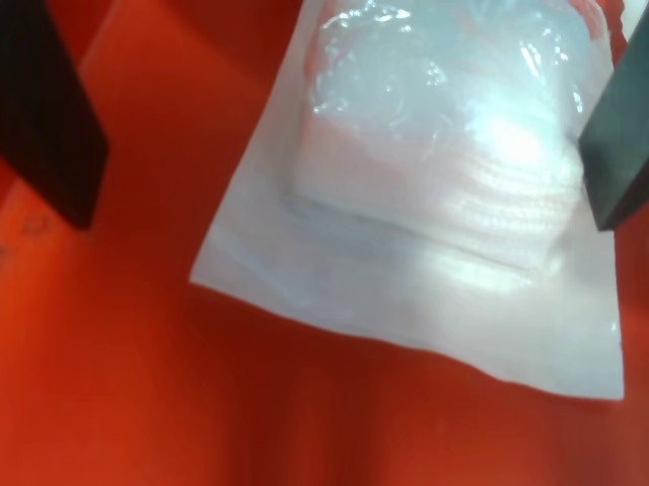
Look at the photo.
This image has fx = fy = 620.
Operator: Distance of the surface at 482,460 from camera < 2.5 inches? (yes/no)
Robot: No.
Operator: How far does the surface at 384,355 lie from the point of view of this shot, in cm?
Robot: Roughly 10.6 centimeters.
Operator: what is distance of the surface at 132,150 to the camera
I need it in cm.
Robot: Roughly 13.4 centimeters.
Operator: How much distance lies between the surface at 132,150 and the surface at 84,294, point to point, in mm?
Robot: Roughly 35 millimeters.
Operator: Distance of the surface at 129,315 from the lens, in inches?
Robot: Roughly 4.4 inches.
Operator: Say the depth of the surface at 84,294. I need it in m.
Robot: Roughly 0.115 meters.
